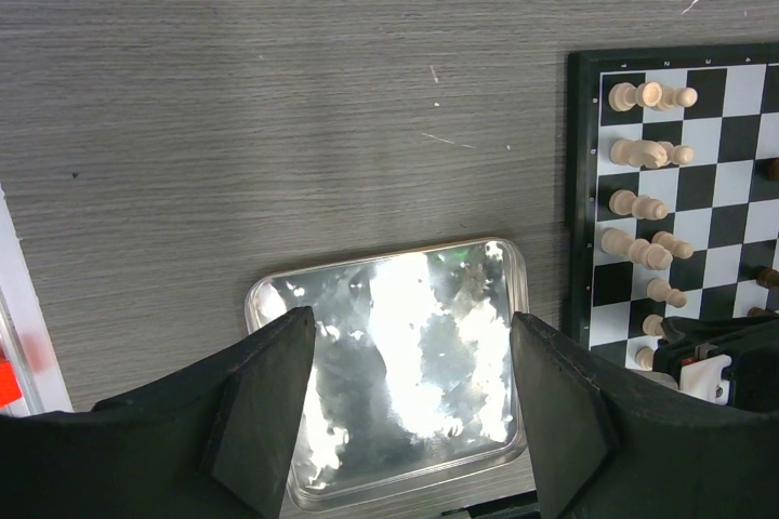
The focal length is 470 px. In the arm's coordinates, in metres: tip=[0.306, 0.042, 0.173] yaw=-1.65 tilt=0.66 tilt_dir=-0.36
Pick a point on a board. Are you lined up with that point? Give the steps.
Board: pixel (774, 110)
Going straight down, the gripper lands at: (359, 231)
Error right in the image ≈ 0.294 m
Error up in the image ≈ 0.079 m
Image right, in the arm's axes = (cos(yaw), sin(yaw)) = (cos(-1.65), sin(-1.65)) = (-0.079, -0.997)
Image up, in the arm's axes = (-sin(yaw), cos(yaw)) = (0.997, -0.079)
Move = error right × image right + error up × image up = 0.294 × (-0.079, -0.997) + 0.079 × (0.997, -0.079) = (0.056, -0.299) m
New position = tip + move = (0.306, 0.042) + (0.056, -0.299) = (0.362, -0.257) m
Distance to move = √(0.056² + (-0.299)²) = 0.304 m
Lined up (within 0.02 m)? 0.304 ≥ 0.02, so no
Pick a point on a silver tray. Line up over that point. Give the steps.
Silver tray: pixel (410, 421)
Going straight down, the gripper lands at: (359, 231)
Error right in the image ≈ 0.034 m
Error up in the image ≈ -0.144 m
Image right, in the arm's axes = (cos(yaw), sin(yaw)) = (cos(-1.65), sin(-1.65)) = (-0.079, -0.997)
Image up, in the arm's axes = (-sin(yaw), cos(yaw)) = (0.997, -0.079)
Move = error right × image right + error up × image up = 0.034 × (-0.079, -0.997) + (-0.144) × (0.997, -0.079) = (-0.146, -0.023) m
New position = tip + move = (0.306, 0.042) + (-0.146, -0.023) = (0.160, 0.019) m
Distance to move = √((-0.146)² + (-0.023)²) = 0.148 m
Already lined up (within 0.02 m)? 0.148 ≥ 0.02, so no
